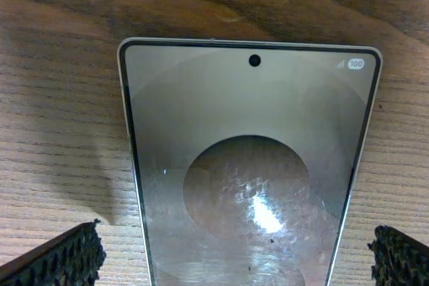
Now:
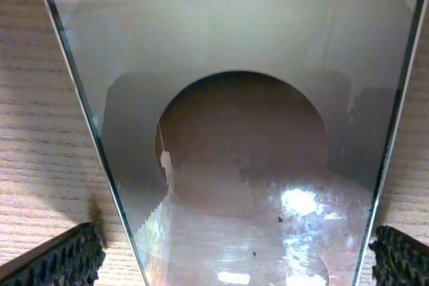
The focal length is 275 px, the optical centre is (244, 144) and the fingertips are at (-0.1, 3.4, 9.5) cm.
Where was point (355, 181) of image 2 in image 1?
[328, 212]
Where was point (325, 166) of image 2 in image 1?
[307, 200]
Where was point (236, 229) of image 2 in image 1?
[236, 249]
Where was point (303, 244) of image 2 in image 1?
[287, 260]
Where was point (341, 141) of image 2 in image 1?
[319, 183]
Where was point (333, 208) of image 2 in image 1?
[311, 231]
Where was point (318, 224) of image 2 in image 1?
[299, 244]
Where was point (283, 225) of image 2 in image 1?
[274, 245]
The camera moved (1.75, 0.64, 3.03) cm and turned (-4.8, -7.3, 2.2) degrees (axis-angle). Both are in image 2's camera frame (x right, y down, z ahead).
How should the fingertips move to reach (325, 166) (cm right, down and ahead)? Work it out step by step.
Same point in image 1: (307, 200)
Lens distortion: small
Without the rotation = (307, 200) rotated by (4.8, 7.3, -2.2) degrees = (346, 175)
Disparity in x = 346 - 325 = 21 px
Pixels from centre = 346 - 244 = 102 px
Depth = (focal length × move right - pixels from centre × move ahead) / disparity = (275 × 1.75 - 102 × 3.03) / 21 = (481.25 - 309.06) / 21 = 172.19 / 21 = 8.2 cm
Right of the camera = (x - centre x) × depth / focal length = (325 - 244) × 8.2 / 275 = 2.4 cm
Down from the camera = (y - centre y) × depth / focal length = (166 - 144) × 8.2 / 275 = 0.7 cm
From the fingertips = (right, down, depth) - fingertips = (2.4, 0.7, 8.2) - (-0.1, 3.4, 9.5) = (2.5, -2.7, -1.3) cm
Is that point where the fingertips would close? no
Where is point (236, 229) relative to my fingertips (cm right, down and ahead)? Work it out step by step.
Same point in image 1: (236, 249)
Lens distortion: small
Without the rotation = (236, 249) rotated by (4.8, 7.3, -2.2) degrees = (274, 223)
Disparity in x = 274 - 236 = 38 px
Pixels from centre = 274 - 244 = 30 px
Depth = (focal length × move right - pixels from centre × move ahead) / disparity = (275 × 1.75 - 30 × 3.03) / 38 = (481.25 - 90.9) / 38 = 390.35 / 38 = 10.3 cm
Right of the camera = (x - centre x) × depth / focal length = (236 - 244) × 10.3 / 275 = -0.3 cm
Down from the camera = (y - centre y) × depth / focal length = (229 - 144) × 10.3 / 275 = 3.2 cm
From the fingertips = (right, down, depth) - fingertips = (-0.3, 3.2, 10.3) - (-0.1, 3.4, 9.5) = (-0.2, -0.2, 0.8) cm
Is that point where the fingertips would close? maybe
